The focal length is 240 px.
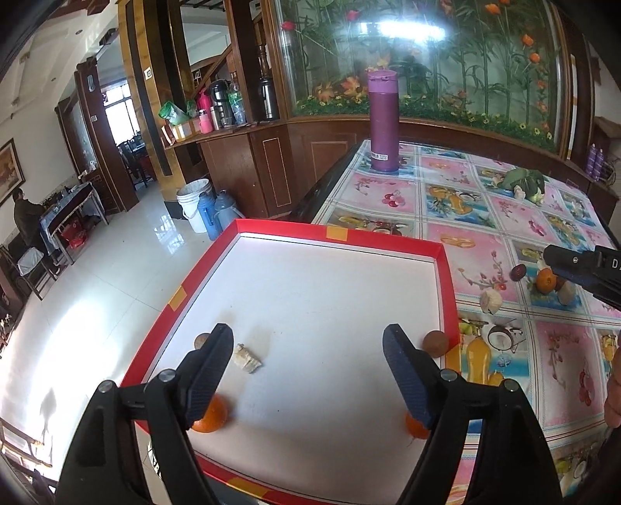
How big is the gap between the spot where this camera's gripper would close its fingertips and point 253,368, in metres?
0.079

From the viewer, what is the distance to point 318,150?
1342 millimetres

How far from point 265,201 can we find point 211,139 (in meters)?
0.574

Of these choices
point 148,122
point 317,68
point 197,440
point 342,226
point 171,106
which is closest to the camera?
point 197,440

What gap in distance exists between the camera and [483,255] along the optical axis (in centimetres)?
25.6

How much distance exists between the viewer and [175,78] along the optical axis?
129.4cm

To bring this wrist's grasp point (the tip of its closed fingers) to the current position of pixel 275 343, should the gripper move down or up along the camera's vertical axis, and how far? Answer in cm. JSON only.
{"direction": "down", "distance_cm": 3.5}

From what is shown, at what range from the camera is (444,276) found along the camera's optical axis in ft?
0.708

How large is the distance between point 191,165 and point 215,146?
0.566 m

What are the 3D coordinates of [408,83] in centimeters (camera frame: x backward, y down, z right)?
(-95.7, -98.5, 54.9)

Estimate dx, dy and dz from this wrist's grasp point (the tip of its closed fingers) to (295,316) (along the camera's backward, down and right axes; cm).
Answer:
(-8.8, 1.5, -1.1)

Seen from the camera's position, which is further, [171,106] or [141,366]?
[171,106]

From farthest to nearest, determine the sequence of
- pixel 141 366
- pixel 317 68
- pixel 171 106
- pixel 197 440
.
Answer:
pixel 171 106, pixel 317 68, pixel 141 366, pixel 197 440

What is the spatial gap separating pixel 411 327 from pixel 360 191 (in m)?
0.277

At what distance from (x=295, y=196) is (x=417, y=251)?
4.758 ft

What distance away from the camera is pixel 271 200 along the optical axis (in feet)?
5.175

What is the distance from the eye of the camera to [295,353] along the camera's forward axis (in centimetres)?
19.1

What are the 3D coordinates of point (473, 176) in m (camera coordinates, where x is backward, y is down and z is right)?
(-0.434, -0.201, 0.384)

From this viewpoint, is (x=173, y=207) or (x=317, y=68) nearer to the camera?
(x=317, y=68)

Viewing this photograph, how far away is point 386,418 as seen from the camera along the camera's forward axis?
143mm

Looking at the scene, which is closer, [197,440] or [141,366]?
[197,440]

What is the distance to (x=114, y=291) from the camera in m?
1.437

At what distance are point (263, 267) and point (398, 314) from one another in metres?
0.155

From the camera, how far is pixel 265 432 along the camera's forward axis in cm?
14.2

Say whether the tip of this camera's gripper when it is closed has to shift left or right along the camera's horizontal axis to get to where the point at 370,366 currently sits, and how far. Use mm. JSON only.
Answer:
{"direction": "right", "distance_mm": 51}

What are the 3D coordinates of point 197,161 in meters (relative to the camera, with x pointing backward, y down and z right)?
(-1.807, -0.886, -0.968)

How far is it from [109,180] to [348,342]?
3748 mm
